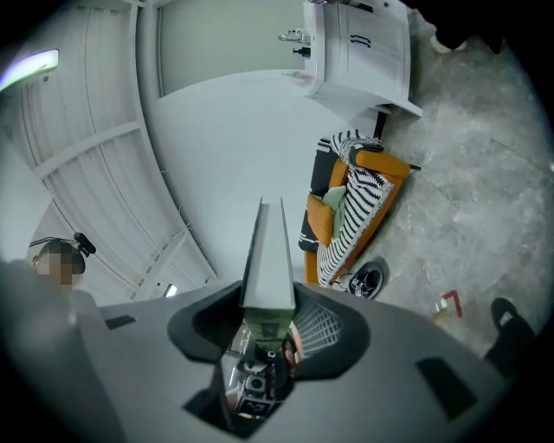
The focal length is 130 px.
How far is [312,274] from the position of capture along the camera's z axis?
169.6 centimetres

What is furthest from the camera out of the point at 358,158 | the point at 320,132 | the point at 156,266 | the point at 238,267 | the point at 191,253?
the point at 238,267

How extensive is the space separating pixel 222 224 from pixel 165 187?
3.467 feet

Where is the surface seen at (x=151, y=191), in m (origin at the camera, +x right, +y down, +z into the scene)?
(-1.742, -0.419, 1.485)

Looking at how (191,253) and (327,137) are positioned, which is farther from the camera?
(191,253)

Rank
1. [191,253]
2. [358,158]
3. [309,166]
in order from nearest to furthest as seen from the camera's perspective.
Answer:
[358,158] → [309,166] → [191,253]

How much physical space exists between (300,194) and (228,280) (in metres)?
3.208

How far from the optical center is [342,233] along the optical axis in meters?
1.076

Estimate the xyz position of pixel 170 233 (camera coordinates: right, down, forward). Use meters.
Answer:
(-1.779, 0.223, 1.950)

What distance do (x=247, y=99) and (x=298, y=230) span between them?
5.619ft

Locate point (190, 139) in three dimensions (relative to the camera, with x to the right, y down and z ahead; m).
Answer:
(-0.924, -0.922, 1.215)

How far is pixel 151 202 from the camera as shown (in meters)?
1.513

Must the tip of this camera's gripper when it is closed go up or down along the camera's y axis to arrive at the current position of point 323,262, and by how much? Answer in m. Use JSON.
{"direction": "down", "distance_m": 0.447}

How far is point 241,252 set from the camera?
2500 millimetres

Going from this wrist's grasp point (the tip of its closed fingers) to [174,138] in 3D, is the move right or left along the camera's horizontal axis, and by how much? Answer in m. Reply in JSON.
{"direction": "left", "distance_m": 1.166}

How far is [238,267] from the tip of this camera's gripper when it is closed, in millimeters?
3174

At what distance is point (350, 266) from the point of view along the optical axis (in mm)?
1469

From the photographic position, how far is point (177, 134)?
3.847ft

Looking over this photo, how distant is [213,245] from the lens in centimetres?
248.7

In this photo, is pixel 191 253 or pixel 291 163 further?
pixel 191 253

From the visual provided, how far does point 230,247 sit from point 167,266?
3.860 ft

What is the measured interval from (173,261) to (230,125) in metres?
2.422

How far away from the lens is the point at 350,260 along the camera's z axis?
3.813 feet

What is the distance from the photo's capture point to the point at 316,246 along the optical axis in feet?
6.212

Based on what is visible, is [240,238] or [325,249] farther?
[240,238]

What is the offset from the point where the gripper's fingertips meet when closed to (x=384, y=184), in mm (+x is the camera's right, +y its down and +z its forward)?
(669, -263, 510)

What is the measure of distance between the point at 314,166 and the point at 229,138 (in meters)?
0.922
